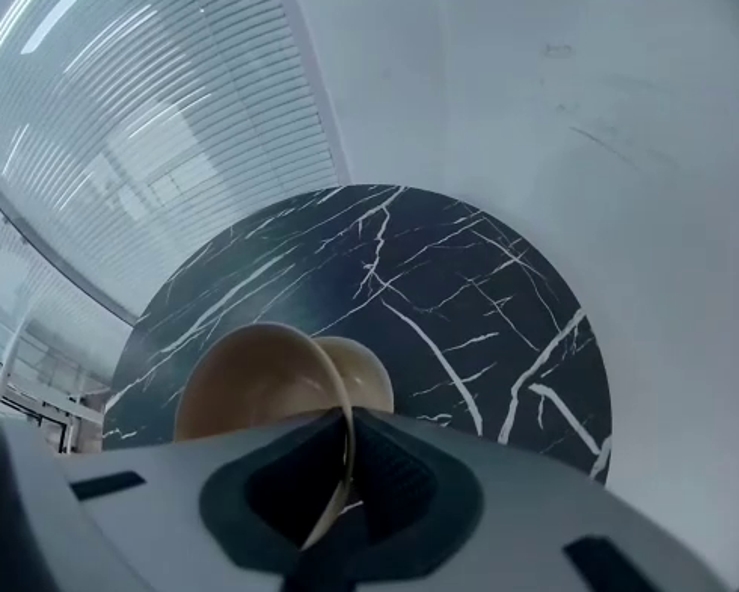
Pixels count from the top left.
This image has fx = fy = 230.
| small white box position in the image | Not visible |
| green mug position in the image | Green mug not visible |
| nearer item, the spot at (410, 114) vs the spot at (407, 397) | The spot at (407, 397) |
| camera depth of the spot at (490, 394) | 201 mm |
